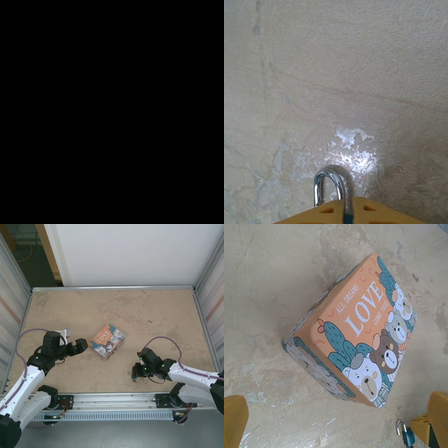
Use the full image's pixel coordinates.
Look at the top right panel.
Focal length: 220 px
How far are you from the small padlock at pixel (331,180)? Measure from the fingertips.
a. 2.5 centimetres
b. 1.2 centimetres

a

